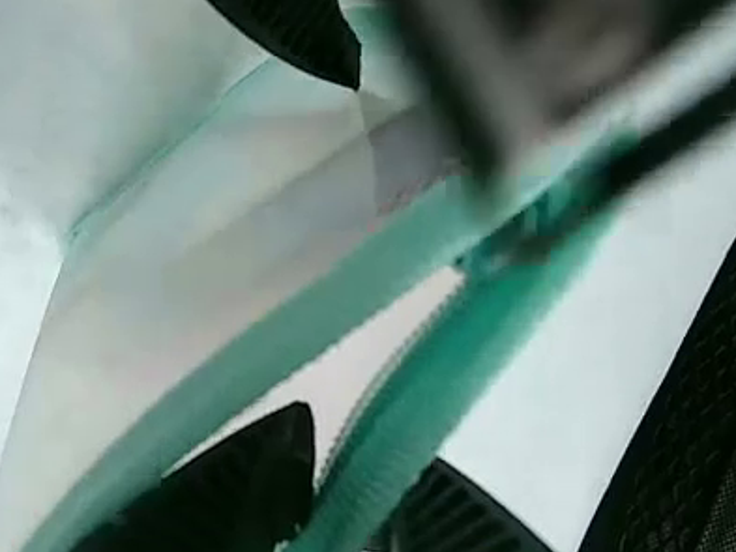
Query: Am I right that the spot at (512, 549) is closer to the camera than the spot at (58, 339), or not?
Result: yep
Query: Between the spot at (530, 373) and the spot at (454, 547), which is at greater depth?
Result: spot at (530, 373)
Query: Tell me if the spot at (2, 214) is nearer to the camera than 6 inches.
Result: nope
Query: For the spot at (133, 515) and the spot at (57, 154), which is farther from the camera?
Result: spot at (57, 154)
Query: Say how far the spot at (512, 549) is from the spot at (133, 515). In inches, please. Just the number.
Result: 1.8
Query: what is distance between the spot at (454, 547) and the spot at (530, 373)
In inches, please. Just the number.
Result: 12.4
